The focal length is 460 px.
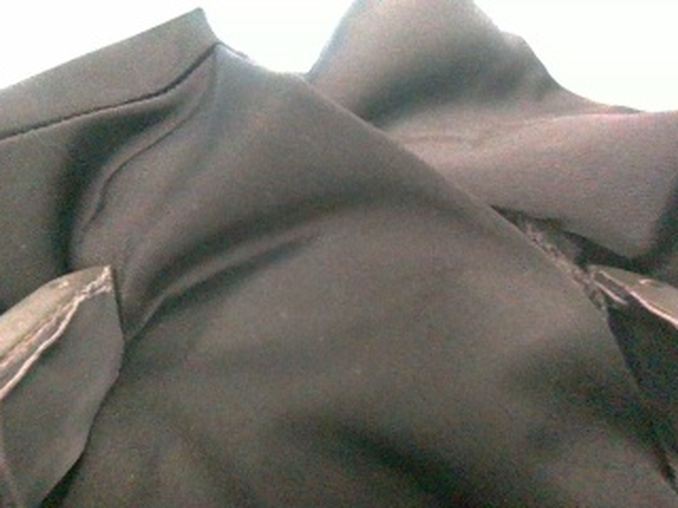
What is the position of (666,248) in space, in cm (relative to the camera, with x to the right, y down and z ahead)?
(6.6, -0.1, 10.0)

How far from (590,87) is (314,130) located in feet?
0.32

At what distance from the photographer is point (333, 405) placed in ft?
0.29

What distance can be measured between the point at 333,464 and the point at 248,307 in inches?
1.35

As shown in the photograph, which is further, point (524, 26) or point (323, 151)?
point (524, 26)

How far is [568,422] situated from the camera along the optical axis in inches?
3.50

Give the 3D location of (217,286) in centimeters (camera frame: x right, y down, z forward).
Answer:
(-2.6, 0.7, 9.5)

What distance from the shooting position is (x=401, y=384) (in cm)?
8.8

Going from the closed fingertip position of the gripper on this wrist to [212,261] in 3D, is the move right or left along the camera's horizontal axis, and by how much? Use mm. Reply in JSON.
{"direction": "left", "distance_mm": 27}

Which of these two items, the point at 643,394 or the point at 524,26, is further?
the point at 524,26

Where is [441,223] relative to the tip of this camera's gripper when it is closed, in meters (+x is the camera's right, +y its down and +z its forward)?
(0.021, -0.014, -0.017)

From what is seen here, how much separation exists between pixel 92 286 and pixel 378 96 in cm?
8.1

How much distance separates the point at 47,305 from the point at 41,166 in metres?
0.05

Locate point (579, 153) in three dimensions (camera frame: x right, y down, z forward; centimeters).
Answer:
(5.1, -2.2, 10.3)

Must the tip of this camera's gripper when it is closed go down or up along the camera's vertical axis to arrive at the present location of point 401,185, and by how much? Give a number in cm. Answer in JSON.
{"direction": "up", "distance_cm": 2.2}

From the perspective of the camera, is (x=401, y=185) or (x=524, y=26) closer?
(x=401, y=185)

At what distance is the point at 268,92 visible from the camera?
100mm

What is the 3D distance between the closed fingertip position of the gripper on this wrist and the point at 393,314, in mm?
25

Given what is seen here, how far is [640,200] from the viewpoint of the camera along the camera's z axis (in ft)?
0.32

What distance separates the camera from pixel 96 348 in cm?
8.1

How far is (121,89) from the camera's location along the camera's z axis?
0.363 ft

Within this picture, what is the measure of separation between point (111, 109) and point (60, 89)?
13mm

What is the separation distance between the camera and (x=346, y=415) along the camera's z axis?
0.09 meters

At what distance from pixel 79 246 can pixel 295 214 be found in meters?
0.06

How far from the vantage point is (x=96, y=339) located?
8.1 centimetres
